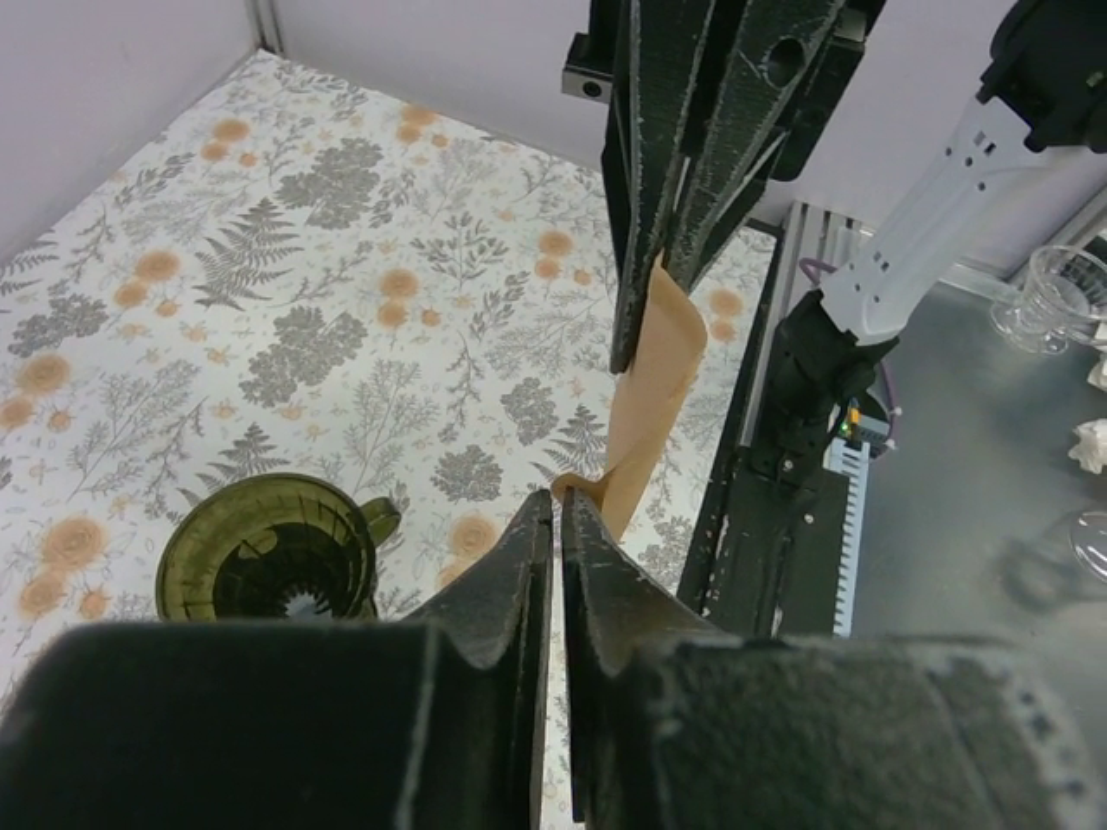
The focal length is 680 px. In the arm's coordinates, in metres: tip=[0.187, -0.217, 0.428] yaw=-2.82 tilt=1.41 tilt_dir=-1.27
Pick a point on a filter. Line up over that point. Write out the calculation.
Filter: pixel (649, 398)
Spot straight below the gripper: (504, 733)
Error right in the picture ≈ 0.023 m
Error up in the picture ≈ 0.028 m
Picture right, in the arm's axes = (cos(yaw), sin(yaw)) = (cos(-2.82), sin(-2.82)) = (-0.949, -0.316)
Picture up, in the arm's axes = (-sin(yaw), cos(yaw)) = (0.316, -0.949)
Move = error right × picture right + error up × picture up = 0.023 × (-0.949, -0.316) + 0.028 × (0.316, -0.949) = (-0.013, -0.034) m
New position = tip + move = (0.187, -0.217) + (-0.013, -0.034) = (0.174, -0.251) m
Distance to move = √((-0.013)² + (-0.034)²) = 0.036 m
Lined up to begin with (within 0.02 m)? 0.036 ≥ 0.02, so no
